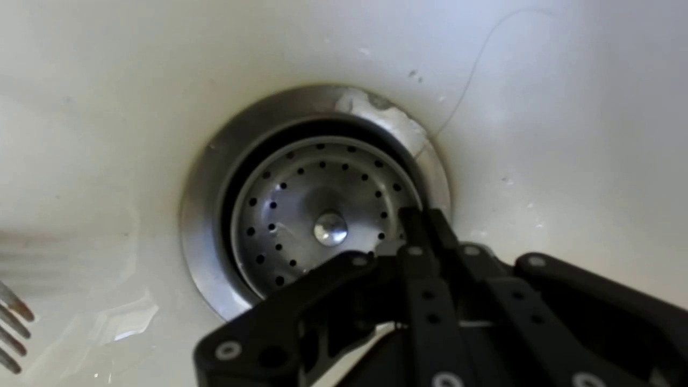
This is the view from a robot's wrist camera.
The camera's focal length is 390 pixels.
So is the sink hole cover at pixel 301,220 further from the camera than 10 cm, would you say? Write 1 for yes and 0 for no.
1
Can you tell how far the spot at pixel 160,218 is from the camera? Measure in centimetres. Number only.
14.3
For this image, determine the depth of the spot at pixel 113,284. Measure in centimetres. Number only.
14.4
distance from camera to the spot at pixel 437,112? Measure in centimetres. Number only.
15.8
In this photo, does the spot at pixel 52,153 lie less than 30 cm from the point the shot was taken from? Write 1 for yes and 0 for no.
1
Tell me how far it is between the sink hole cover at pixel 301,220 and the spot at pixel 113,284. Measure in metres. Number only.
0.072
